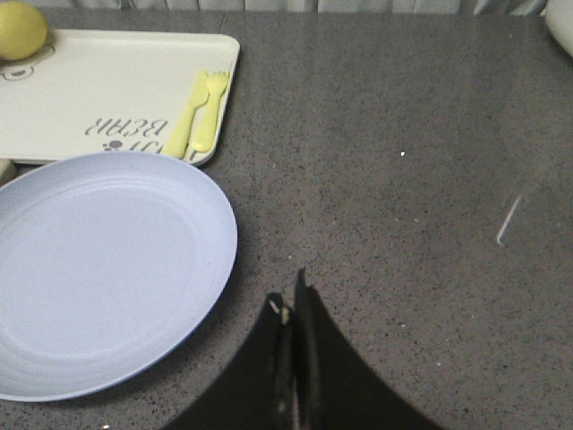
### Is the target, the plate near column 118, row 245, left or right of where the fingers are? Tell me briefly.
Left, no doubt.

### How far past the fingertips, in the pointing direction, is the plate near column 118, row 245? Tell me briefly.
Estimated 0.239 meters.

